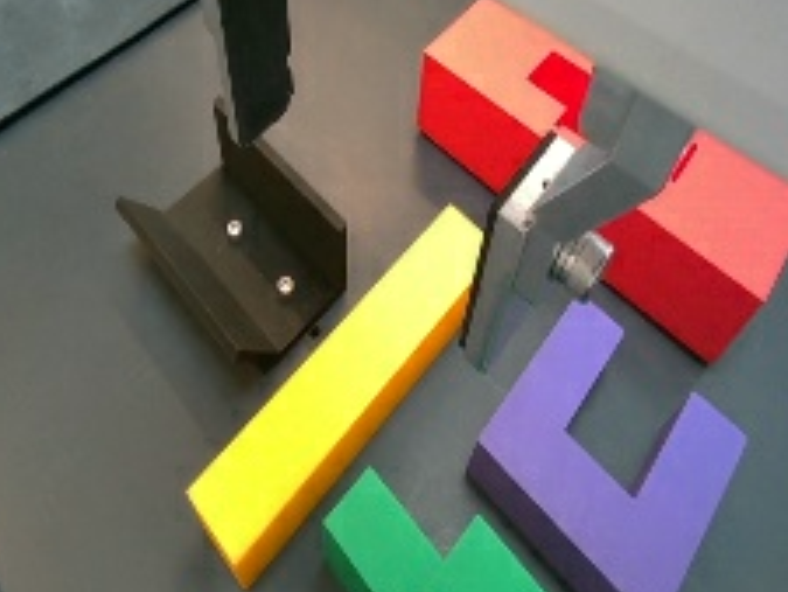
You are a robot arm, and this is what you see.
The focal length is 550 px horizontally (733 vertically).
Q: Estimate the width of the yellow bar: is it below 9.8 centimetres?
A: Yes
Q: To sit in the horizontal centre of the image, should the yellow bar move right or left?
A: Right
